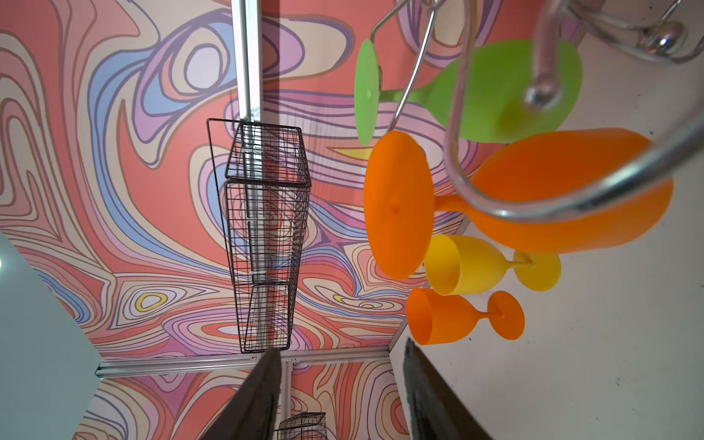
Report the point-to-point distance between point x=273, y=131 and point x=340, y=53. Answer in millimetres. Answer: Best guess: 152 millimeters.
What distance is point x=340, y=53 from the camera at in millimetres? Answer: I'd say 358 millimeters.
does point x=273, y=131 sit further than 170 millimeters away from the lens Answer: yes
